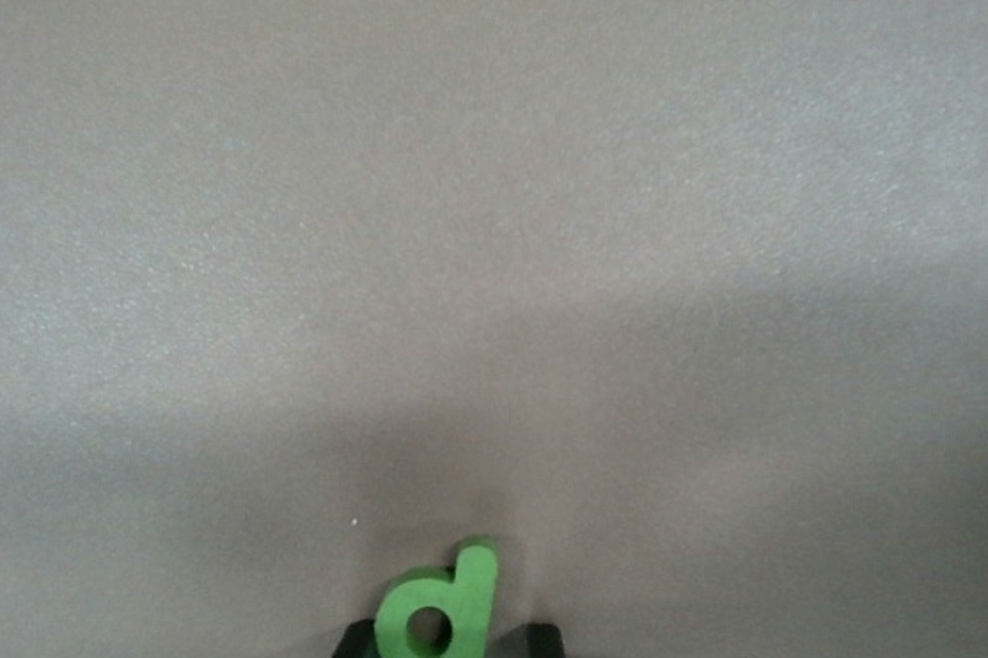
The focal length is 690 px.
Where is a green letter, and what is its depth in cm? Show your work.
Pixel: (462, 596)
Endpoints: (385, 599), (490, 615)
Span in pixels = √((490 - 385)² + (615 - 599)²) = 106 px
True span ≈ 2.3 cm
Distance = focal length · true span / span in pixels = 690 · 2.3 / 106 = 15.0 cm
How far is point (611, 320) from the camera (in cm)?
14.2
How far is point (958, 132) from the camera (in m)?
0.14
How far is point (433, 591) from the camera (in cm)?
14.5
